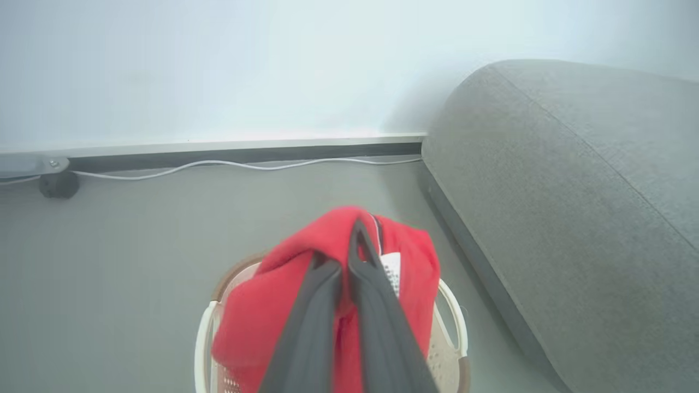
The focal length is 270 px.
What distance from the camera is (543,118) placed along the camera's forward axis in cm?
37.4

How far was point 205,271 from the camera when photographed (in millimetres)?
491

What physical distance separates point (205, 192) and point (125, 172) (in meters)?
0.194

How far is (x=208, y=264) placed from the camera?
0.500 m

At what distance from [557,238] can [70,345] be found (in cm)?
73.1

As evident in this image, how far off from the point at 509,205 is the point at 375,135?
1.366 feet

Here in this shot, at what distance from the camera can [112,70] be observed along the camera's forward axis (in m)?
0.440

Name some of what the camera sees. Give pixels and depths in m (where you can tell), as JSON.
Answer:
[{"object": "seat", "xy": [573, 191], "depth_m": 0.330}, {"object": "basket", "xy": [202, 338], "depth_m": 0.268}, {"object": "clothing", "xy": [261, 316]}]

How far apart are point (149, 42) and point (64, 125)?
0.261 metres

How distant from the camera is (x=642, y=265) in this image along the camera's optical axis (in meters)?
0.269

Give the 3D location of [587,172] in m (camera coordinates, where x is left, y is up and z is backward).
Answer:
(-0.293, 0.044, -0.321)

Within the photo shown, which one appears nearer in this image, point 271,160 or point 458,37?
point 458,37

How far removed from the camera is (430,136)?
598 millimetres

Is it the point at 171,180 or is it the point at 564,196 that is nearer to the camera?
the point at 564,196

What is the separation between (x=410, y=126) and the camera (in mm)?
744

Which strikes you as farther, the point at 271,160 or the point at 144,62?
the point at 271,160

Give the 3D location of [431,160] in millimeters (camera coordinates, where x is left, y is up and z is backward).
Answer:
(-178, 106, -593)

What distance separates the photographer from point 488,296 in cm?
55.4
